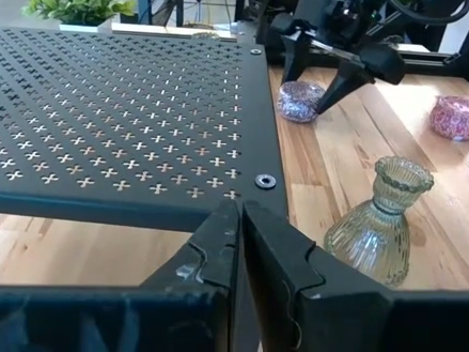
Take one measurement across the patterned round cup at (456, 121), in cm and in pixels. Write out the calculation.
Physical span ≈ 5.9 cm
Edge pixels: (448, 138), (467, 99)
Span in the image = sqrt((467 - 448)^2 + (138 - 99)^2) = 43 px
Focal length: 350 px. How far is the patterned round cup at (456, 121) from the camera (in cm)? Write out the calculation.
Distance from the camera = focal length * physical span / span in the image = 350 * 5.9 / 43 = 48.0 cm
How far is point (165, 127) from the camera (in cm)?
19.4
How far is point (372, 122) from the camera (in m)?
0.498
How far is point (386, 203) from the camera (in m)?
0.258
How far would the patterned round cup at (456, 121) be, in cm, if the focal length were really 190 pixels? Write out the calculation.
Distance from the camera = focal length * physical span / span in the image = 190 * 5.9 / 43 = 26.1 cm
